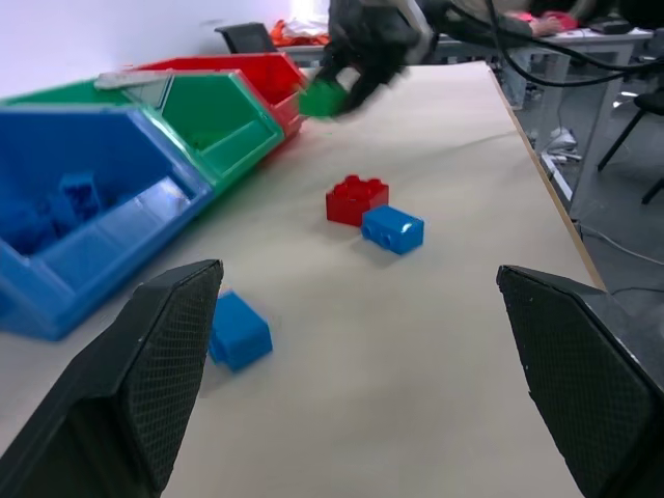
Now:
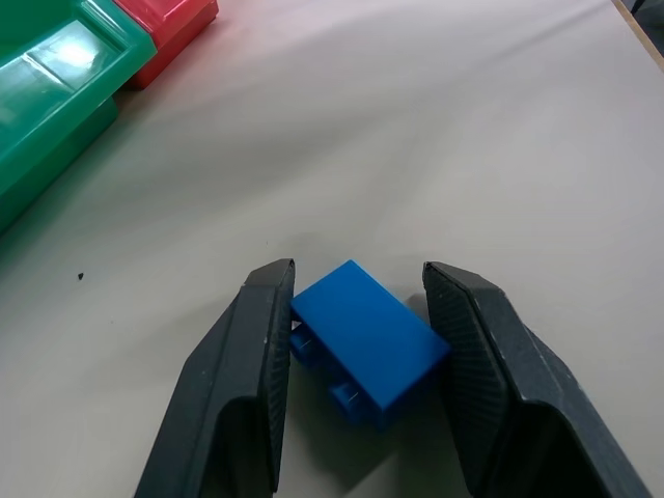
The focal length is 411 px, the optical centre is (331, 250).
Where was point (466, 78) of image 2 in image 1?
[452, 161]
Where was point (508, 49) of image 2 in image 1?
[475, 151]
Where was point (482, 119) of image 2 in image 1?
[459, 176]
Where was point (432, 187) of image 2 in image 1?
[434, 197]
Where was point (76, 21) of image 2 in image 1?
[256, 114]
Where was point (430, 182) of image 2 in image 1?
[433, 195]
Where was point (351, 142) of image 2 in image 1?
[393, 180]
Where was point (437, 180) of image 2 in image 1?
[436, 195]
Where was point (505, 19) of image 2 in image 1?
[474, 139]
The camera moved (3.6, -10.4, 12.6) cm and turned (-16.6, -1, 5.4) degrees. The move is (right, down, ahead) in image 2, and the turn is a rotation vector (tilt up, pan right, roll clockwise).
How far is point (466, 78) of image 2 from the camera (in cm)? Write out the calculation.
In image 1: (452, 161)
Lens distortion: small
With the camera's turn undone = (452, 161) rotated by (16.6, 1, -5.4) degrees = (459, 10)
Parallax in y = 10 - 78 = -68 px
Pixels from centre = 10 - 250 = -240 px
Depth = (focal length · move down - pixels from centre · move ahead) / parallax = (411 · (-10.4) - (-240) · 12.6) / (-68) = (-4274.4 - (-3024)) / (-68) = -1250.4 / (-68) = 18.4 cm
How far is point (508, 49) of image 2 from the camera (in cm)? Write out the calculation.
In image 1: (475, 151)
Lens distortion: small
With the camera's turn undone = (475, 151) rotated by (16.6, 1, -5.4) degrees = (485, -6)
Parallax in y = -6 - 49 = -55 px
Pixels from centre = -6 - 250 = -256 px
Depth = (focal length · move down - pixels from centre · move ahead) / parallax = (411 · (-10.4) - (-256) · 12.6) / (-55) = (-4274.4 - (-3225.6)) / (-55) = -1048.8 / (-55) = 19.1 cm
